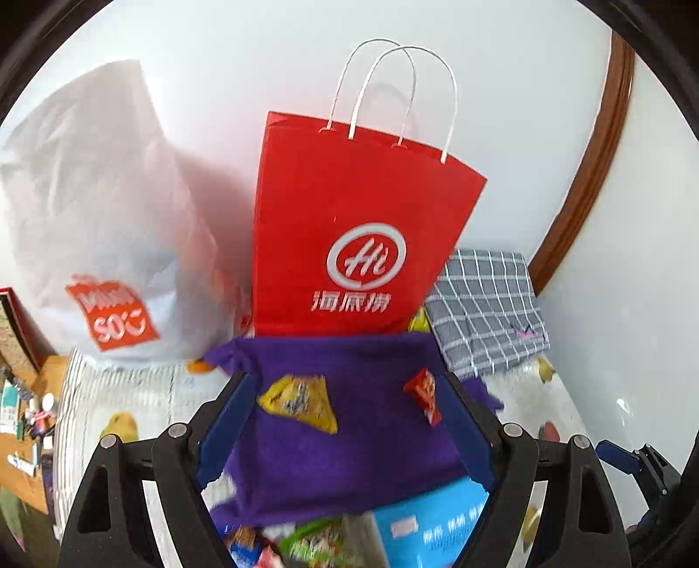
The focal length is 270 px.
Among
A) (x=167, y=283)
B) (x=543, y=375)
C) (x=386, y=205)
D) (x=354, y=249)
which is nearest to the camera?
(x=167, y=283)

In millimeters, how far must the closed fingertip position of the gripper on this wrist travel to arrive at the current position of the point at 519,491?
97

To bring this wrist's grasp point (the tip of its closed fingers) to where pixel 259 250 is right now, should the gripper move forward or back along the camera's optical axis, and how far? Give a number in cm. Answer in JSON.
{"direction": "forward", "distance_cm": 10.3}

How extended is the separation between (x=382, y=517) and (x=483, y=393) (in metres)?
0.232

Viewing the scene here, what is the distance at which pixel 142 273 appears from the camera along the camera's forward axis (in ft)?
0.548

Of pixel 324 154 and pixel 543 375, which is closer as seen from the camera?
pixel 324 154

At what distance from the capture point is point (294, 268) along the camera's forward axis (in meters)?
0.260

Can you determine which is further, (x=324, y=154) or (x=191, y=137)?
(x=191, y=137)

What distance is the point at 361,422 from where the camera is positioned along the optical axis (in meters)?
0.299

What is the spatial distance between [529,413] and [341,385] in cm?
34.4

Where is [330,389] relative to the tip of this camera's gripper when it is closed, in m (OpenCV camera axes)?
(-0.018, 0.071, 0.191)

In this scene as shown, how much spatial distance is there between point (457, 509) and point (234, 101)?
492 mm

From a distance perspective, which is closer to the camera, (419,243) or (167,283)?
(167,283)

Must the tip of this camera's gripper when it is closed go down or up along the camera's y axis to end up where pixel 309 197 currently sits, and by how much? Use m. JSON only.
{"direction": "up", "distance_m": 0.122}

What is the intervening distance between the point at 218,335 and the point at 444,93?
1.439 ft

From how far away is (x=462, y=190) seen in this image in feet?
0.787

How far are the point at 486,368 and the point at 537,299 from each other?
45.1 centimetres

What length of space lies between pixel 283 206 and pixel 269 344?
0.563 feet

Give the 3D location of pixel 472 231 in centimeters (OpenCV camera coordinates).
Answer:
(24.6, -14.0, 46.8)

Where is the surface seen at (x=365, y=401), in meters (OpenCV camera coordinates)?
(0.026, 0.122, 0.321)

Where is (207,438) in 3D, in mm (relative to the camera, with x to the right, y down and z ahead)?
(-41, 41, 66)

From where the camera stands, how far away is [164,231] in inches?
6.50

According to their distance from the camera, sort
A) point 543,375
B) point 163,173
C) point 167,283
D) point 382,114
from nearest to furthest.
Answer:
point 163,173
point 167,283
point 382,114
point 543,375

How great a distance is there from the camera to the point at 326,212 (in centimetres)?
22.2

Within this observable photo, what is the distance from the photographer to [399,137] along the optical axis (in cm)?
29.6

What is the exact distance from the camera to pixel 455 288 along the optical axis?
438 mm

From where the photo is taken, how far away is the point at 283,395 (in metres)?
0.257
